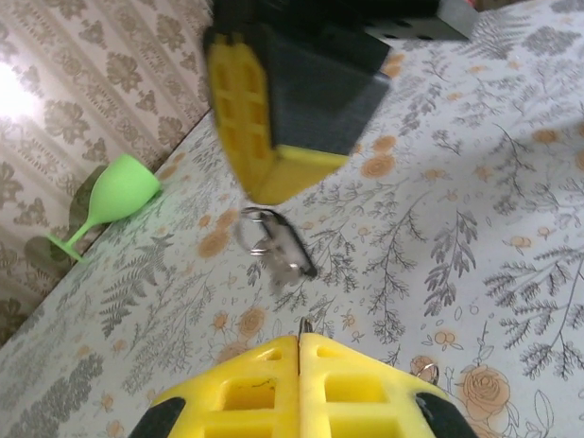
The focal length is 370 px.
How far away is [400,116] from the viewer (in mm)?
470

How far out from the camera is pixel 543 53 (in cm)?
43.0

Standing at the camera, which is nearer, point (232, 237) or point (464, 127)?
point (464, 127)

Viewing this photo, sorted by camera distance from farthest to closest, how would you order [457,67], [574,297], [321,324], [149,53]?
1. [149,53]
2. [457,67]
3. [321,324]
4. [574,297]

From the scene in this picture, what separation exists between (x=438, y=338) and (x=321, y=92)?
0.213 metres

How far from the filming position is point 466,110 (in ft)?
1.385

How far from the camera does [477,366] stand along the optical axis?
0.241 metres

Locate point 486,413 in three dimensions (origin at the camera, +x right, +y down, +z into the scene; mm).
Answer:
(118, 119, 221)

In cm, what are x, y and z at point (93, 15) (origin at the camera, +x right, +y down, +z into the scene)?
(-33.3, -34.0, 61.1)

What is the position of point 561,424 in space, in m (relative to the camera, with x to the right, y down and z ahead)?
(0.151, 0.115, 0.203)

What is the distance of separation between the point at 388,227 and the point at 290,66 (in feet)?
0.869

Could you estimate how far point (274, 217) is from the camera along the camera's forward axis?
15.4 centimetres

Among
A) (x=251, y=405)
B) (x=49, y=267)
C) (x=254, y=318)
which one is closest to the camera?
(x=251, y=405)

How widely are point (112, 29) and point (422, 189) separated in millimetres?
600

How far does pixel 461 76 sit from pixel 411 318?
13.68 inches

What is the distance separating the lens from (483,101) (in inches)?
16.53

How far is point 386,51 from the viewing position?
5.57 inches

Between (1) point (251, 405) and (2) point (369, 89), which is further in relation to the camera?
(2) point (369, 89)

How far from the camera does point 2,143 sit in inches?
20.46

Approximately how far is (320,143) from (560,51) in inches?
17.58

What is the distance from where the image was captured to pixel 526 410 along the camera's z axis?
0.214 meters

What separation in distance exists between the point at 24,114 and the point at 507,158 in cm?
63.9

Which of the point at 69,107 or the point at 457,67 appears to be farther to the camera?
the point at 69,107
